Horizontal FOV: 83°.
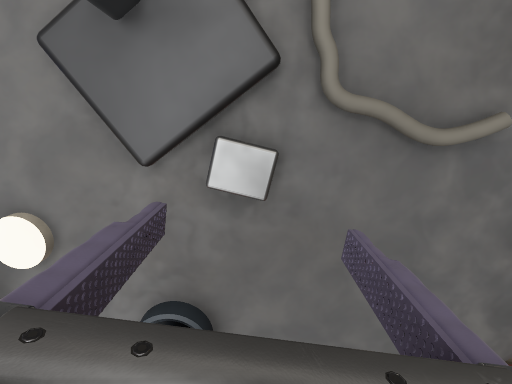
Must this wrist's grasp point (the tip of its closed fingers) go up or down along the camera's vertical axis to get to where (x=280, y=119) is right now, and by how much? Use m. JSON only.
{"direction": "up", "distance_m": 0.096}

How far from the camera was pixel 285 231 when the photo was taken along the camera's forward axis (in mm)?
296

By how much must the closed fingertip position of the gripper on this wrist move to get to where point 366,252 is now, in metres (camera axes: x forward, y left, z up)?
(-0.036, -0.065, -0.007)

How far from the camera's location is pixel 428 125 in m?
0.271

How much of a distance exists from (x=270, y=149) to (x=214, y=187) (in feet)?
0.206

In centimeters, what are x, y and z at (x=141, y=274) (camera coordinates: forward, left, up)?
(30.7, 12.2, -8.8)

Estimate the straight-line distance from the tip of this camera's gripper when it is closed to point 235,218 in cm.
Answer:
8.8

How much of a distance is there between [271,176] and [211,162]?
5.7 centimetres

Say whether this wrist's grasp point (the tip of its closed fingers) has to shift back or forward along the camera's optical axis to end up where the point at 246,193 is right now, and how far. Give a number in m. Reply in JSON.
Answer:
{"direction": "forward", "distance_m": 0.063}

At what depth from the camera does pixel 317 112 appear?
268 mm

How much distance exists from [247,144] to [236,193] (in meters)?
0.047

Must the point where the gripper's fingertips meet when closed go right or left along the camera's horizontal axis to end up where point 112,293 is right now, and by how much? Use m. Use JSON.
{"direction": "left", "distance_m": 0.065}

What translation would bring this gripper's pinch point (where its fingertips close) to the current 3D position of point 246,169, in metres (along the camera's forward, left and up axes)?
(0.058, 0.009, 0.049)

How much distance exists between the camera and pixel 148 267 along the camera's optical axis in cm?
30.5

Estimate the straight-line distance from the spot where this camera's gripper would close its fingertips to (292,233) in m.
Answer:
0.099

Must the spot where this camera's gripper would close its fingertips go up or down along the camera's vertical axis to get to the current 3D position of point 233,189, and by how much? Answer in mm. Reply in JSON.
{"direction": "up", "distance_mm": 31}

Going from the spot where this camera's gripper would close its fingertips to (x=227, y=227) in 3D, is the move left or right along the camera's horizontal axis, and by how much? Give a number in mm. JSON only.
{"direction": "left", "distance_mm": 29}

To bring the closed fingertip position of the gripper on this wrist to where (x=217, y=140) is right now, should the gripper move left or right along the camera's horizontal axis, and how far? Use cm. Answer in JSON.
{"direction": "left", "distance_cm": 3.5}

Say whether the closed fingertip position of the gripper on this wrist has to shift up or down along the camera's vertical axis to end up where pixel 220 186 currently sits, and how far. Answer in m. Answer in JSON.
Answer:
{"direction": "up", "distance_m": 0.034}

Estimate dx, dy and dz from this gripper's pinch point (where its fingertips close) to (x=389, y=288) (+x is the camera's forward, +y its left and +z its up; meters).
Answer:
(-0.066, -0.065, -0.019)
